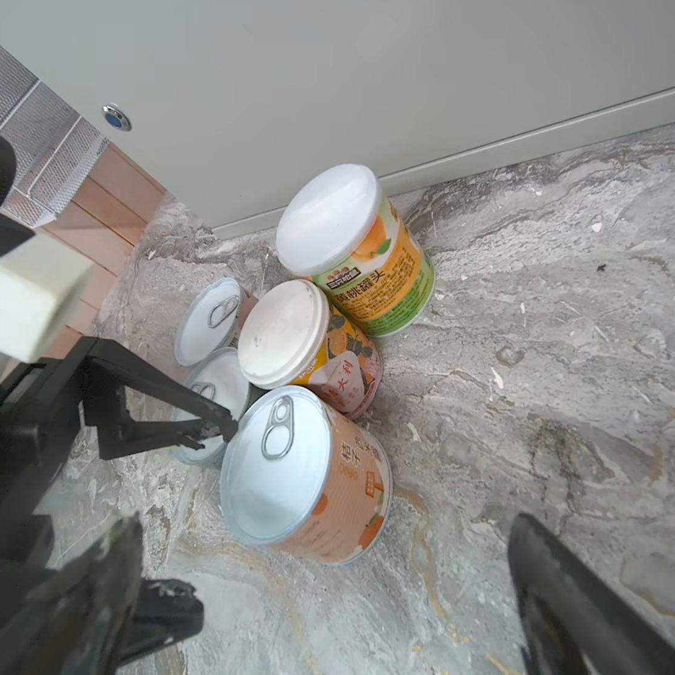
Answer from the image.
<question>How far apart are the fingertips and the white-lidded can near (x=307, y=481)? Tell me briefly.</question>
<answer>Approximately 0.102 m.</answer>
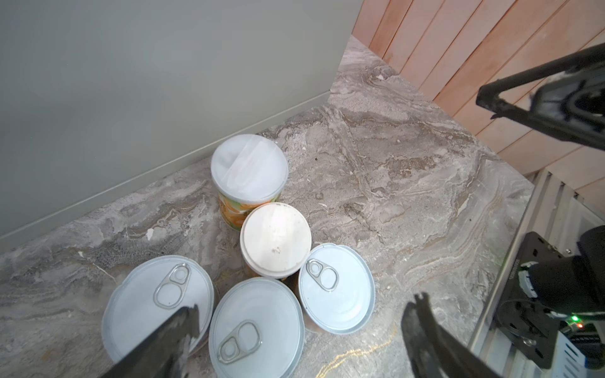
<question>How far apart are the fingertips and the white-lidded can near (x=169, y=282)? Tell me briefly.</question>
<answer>Approximately 0.131 m.</answer>
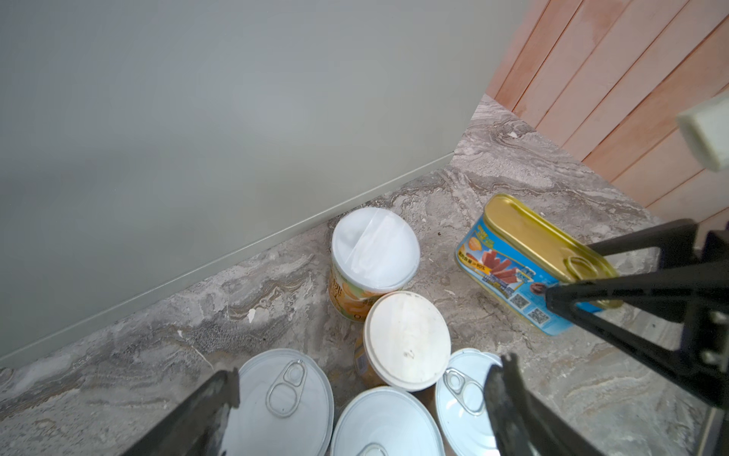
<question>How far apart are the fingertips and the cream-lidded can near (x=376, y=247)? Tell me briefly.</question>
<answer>Approximately 0.126 m.</answer>
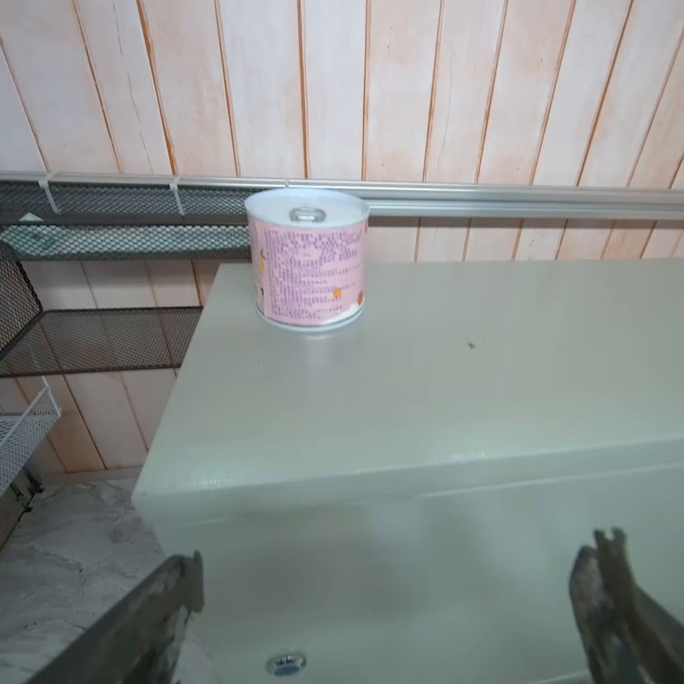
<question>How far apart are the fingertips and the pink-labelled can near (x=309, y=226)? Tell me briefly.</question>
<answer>Approximately 0.161 m.</answer>
